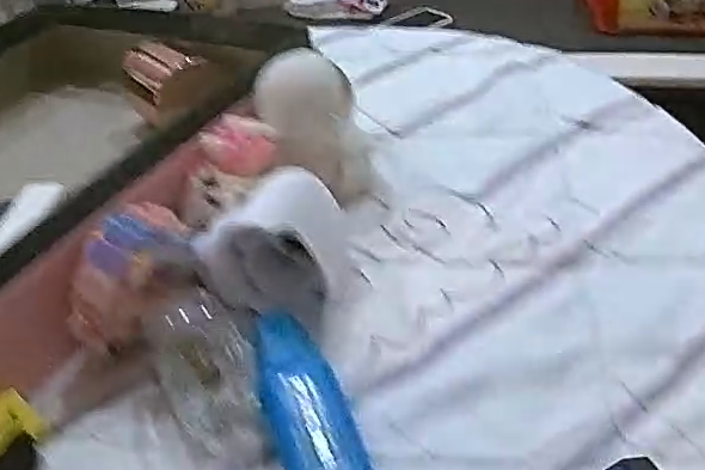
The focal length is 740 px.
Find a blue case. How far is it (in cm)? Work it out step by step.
Location: (304, 404)
Edge pixels: (279, 458), (357, 428)
Span in the image = sqrt((357 - 279)^2 + (458 - 428)^2) = 84 px
Actual span: about 2.6 cm
Distance = focal length * actual span / span in the image = 740 * 2.6 / 84 = 22.9 cm
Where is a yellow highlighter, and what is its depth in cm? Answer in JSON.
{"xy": [5, 420], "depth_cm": 24.7}
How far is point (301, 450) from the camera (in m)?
0.218
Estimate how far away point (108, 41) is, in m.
0.454
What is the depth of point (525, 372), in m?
0.238
